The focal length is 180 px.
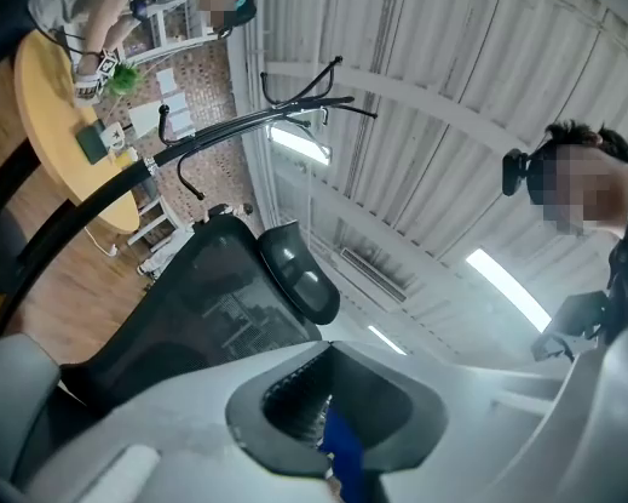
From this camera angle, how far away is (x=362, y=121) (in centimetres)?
165.5

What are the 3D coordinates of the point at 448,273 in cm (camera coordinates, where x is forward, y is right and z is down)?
(190.4, 163.4, 27.6)

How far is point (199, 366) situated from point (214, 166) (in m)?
3.00

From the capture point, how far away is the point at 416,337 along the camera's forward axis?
2860mm

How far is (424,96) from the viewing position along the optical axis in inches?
39.01

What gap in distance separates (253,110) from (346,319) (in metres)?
4.19

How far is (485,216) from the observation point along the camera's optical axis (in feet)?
4.20

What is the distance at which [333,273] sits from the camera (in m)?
3.64

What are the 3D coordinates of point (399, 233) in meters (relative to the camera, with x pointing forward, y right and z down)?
(2.208, 1.110, -0.233)

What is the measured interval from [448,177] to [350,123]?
3.928ft

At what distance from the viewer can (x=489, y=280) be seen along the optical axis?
108.1 centimetres

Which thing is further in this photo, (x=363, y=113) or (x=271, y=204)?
(x=271, y=204)

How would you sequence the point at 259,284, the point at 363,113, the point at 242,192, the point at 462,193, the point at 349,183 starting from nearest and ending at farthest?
the point at 259,284 < the point at 363,113 < the point at 462,193 < the point at 349,183 < the point at 242,192

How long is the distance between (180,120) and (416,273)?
3573 mm

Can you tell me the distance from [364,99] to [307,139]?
2.369 ft

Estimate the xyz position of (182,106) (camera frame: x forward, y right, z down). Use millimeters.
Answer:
(1654, -1688, -1805)

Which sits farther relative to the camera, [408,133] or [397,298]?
[397,298]

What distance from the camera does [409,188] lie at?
175.0 cm

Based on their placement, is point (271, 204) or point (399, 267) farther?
point (271, 204)

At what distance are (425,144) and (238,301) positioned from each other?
6.179 ft

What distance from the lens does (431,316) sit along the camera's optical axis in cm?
262.2

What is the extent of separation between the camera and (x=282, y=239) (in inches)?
17.90

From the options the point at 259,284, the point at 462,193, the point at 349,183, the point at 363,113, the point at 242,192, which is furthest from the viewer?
the point at 242,192
